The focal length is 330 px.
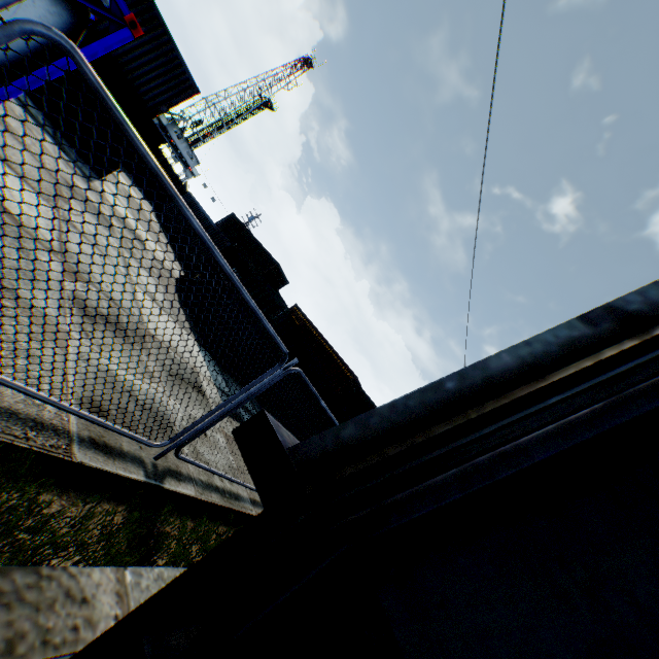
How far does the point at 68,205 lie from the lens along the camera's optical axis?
7484 millimetres

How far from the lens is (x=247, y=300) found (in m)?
3.46

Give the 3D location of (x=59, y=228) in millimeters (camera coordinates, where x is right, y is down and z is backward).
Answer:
(-5066, -1901, -6176)

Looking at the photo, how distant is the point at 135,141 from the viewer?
218 centimetres

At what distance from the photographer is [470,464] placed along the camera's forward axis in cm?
92

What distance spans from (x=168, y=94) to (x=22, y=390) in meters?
18.8

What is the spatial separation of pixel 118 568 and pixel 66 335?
3232 mm

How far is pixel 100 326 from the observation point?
518 cm

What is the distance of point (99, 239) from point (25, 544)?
25.0ft

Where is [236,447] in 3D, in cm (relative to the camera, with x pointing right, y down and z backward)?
(-211, 267, -745)

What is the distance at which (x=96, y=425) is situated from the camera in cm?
363

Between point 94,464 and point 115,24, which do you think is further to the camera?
point 115,24

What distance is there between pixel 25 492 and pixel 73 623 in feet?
4.67

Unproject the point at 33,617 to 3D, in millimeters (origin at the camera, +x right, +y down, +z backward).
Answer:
(-1392, 1353, -1549)

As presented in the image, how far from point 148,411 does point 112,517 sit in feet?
6.19

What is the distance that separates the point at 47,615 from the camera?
1.61m

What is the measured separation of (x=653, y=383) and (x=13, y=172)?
875 cm

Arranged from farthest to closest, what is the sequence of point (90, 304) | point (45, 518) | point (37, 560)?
1. point (90, 304)
2. point (45, 518)
3. point (37, 560)

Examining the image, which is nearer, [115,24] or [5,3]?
[5,3]

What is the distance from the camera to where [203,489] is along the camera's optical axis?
16.0 ft

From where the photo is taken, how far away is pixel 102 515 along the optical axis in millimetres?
3193

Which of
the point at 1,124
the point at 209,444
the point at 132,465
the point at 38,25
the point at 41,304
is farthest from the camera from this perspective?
the point at 1,124

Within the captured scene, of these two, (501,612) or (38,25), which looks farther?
(38,25)
